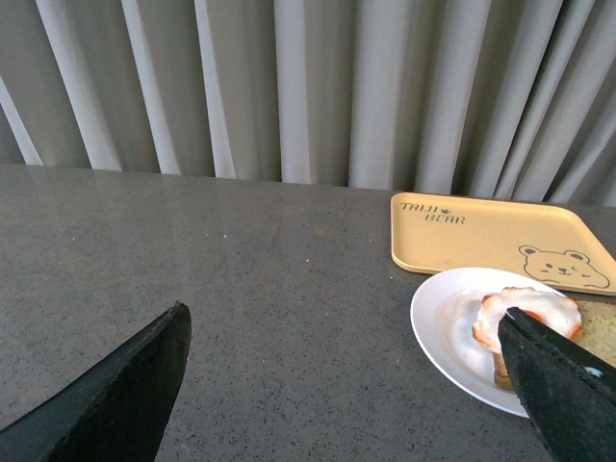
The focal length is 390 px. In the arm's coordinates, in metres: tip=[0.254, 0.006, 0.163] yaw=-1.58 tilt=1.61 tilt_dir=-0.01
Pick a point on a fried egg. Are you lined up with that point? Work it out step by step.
Fried egg: pixel (552, 308)
Going straight down, the gripper lands: below the picture
Offset right in the picture ~ 0.234 m
Offset up in the picture ~ 0.215 m
Picture right, in the arm's axes = (cos(yaw), sin(yaw)) = (cos(-1.58), sin(-1.58)) = (-0.009, -1.000)
Picture up, in the arm's axes = (-sin(yaw), cos(yaw)) = (1.000, -0.009)
Move = offset right * picture right + offset up * picture up = 0.234 * (-0.009, -1.000) + 0.215 * (1.000, -0.009) = (0.213, -0.236) m
Target = tip + move = (0.254, 0.006) + (0.213, -0.236) = (0.467, -0.230) m
Length of the move = sqrt(0.213**2 + (-0.236)**2) = 0.318 m
Lined up (within 0.02 m)? 0.318 >= 0.02, so no
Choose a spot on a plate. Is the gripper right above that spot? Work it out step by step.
Plate: pixel (446, 303)
Going straight down, the gripper lands: below the picture
Offset right in the picture ~ 0.155 m
Offset up in the picture ~ 0.269 m
Picture right, in the arm's axes = (cos(yaw), sin(yaw)) = (cos(-1.58), sin(-1.58)) = (-0.009, -1.000)
Picture up, in the arm's axes = (-sin(yaw), cos(yaw)) = (1.000, -0.009)
Move = offset right * picture right + offset up * picture up = 0.155 * (-0.009, -1.000) + 0.269 * (1.000, -0.009) = (0.268, -0.157) m
Target = tip + move = (0.254, 0.006) + (0.268, -0.157) = (0.522, -0.151) m
Length of the move = sqrt(0.268**2 + (-0.157)**2) = 0.311 m
Lined up (within 0.02 m)? 0.311 >= 0.02, so no
